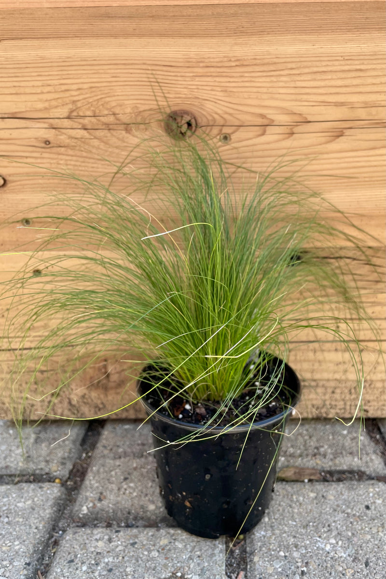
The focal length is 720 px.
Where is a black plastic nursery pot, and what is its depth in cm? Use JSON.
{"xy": [218, 470], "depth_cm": 71.3}
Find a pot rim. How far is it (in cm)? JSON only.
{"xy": [229, 428], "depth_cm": 68.3}
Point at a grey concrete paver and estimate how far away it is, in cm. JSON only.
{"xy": [122, 480], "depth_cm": 83.1}
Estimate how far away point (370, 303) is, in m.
0.874
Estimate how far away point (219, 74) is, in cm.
79.8
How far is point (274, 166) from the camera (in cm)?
82.5
